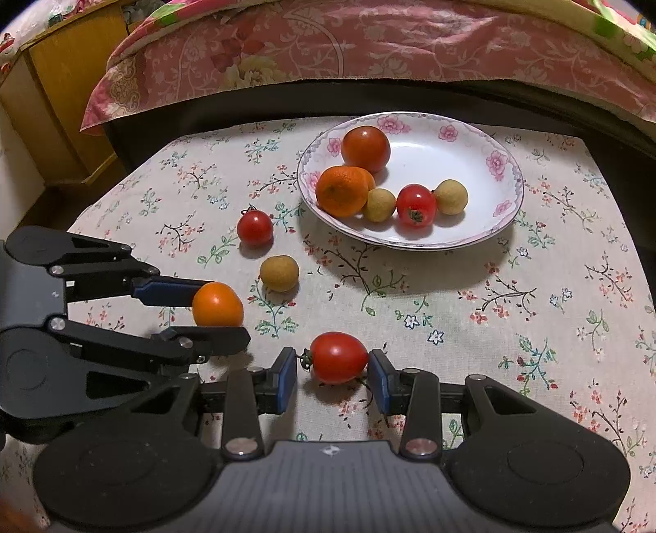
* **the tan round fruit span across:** 26 millimeters
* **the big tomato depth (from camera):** 225 millimeters
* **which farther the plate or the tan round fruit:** the plate
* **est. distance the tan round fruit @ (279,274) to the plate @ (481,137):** 211 millimeters
